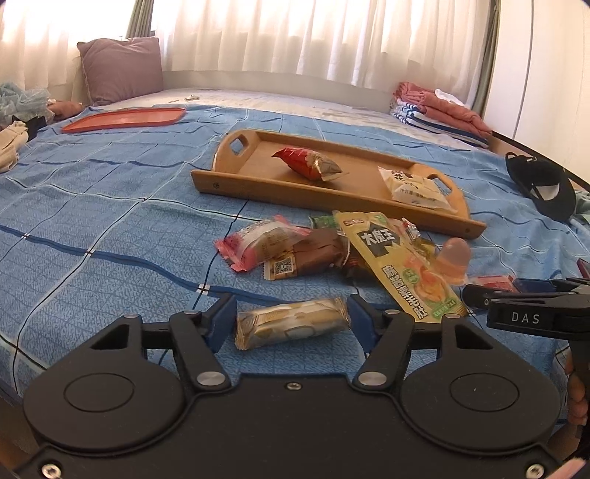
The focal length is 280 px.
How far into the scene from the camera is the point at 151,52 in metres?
1.19

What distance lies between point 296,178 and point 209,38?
1.57 metres

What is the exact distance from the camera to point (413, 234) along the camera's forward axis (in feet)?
0.80

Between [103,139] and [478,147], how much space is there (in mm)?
1686

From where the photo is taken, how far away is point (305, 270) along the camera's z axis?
20.1cm

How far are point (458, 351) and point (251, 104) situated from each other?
3.671 ft

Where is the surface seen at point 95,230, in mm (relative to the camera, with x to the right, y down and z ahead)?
(-181, -2, 204)

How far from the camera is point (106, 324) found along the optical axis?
133 millimetres

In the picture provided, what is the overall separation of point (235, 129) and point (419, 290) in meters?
0.51

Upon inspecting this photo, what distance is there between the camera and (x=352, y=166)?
0.44 m

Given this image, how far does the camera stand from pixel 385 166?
18.94 inches

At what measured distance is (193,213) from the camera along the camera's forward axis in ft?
0.81

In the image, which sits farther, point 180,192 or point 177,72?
point 177,72

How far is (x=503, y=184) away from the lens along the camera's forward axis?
0.61 meters

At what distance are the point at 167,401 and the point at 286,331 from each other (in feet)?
0.34

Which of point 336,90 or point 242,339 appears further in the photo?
point 336,90

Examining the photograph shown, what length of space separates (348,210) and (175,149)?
30.2 cm

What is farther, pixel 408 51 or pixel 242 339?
pixel 408 51

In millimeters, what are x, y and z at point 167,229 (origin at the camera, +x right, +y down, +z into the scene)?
(-110, -3, 223)

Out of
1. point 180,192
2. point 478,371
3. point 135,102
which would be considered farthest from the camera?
point 135,102

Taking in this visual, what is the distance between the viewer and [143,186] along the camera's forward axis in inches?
11.42

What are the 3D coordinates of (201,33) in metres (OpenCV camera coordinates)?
(-0.569, -1.227, 1.302)

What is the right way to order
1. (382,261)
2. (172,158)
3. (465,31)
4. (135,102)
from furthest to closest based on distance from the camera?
(465,31) > (135,102) > (172,158) > (382,261)
